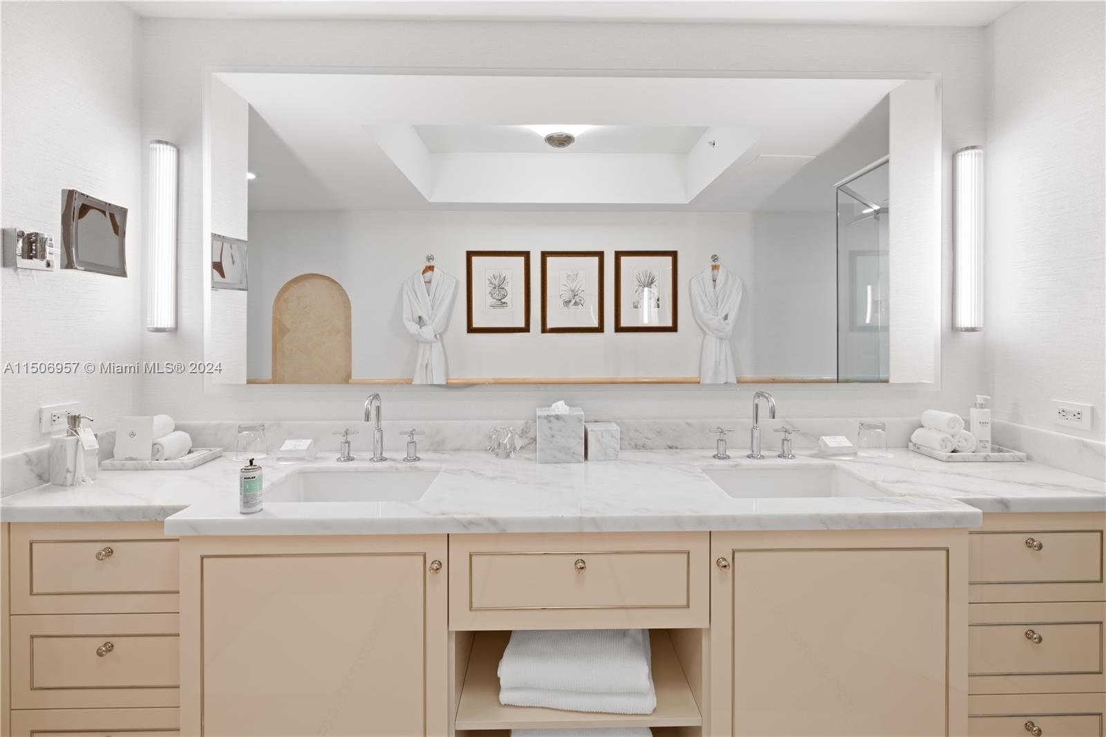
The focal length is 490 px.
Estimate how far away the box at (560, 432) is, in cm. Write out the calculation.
Edges: (560, 401), (560, 463)
Physical size: about 20.5 cm
Apparent size = 463 - 401 = 62 px
Distance from the camera = focal length * physical size / apparent size = 490 * 20.5 / 62 = 162.0 cm
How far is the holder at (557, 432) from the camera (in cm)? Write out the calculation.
Edges: (559, 400), (559, 463)
Physical size: about 20.5 cm
Apparent size = 463 - 400 = 63 px
Distance from the camera = focal length * physical size / apparent size = 490 * 20.5 / 63 = 159.4 cm
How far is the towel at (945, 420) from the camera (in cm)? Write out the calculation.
Edges: (920, 416), (964, 427)
Physical size: about 14.8 cm
Apparent size = sqrt((964 - 920)^2 + (427 - 416)^2) = 45 px
Distance from the camera = focal length * physical size / apparent size = 490 * 14.8 / 45 = 161.2 cm
